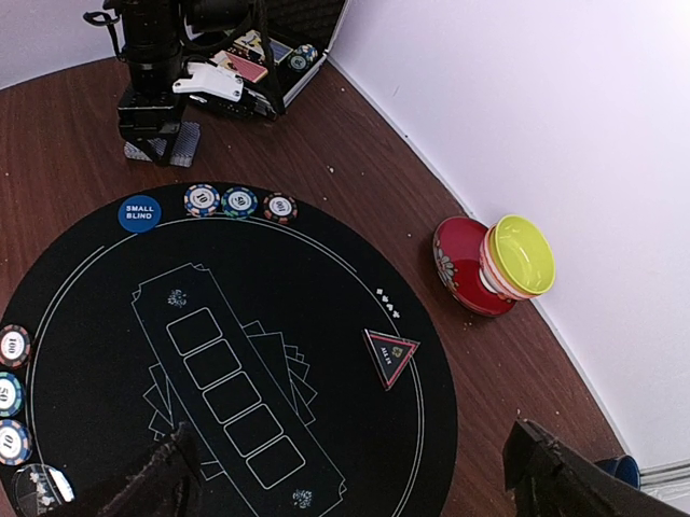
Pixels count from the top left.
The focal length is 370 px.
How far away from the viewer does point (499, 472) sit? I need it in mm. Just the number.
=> 359
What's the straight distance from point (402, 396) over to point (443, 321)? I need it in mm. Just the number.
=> 117
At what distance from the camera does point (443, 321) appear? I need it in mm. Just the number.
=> 438
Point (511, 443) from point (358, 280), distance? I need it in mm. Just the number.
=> 329
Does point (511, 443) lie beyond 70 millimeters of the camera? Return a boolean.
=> true
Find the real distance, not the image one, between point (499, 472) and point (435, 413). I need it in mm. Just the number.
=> 122
